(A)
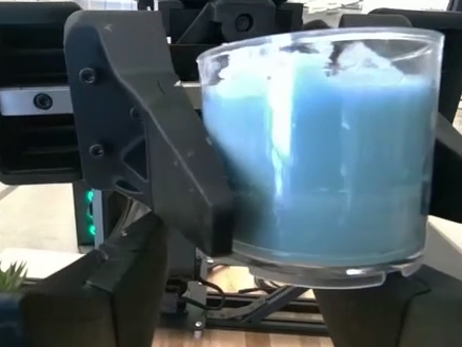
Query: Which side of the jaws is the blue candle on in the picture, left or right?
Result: right
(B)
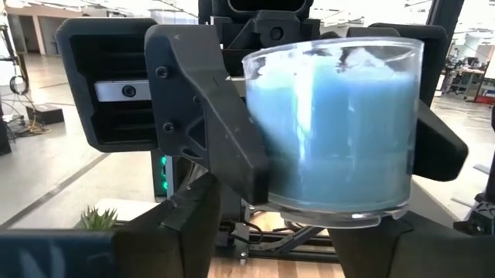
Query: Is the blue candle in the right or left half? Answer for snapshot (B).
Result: right
